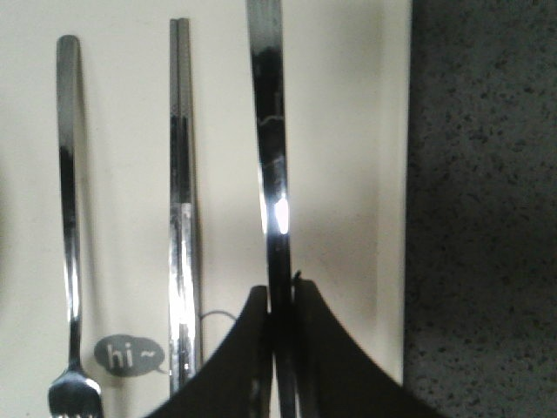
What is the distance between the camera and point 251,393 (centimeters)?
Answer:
6.8 cm
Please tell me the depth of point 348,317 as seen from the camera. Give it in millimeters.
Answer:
172 mm
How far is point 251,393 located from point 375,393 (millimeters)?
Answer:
19 mm
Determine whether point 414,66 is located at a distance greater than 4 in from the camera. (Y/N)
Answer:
Y
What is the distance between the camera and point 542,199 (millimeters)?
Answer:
162 mm
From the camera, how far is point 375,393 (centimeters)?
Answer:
6.6 cm
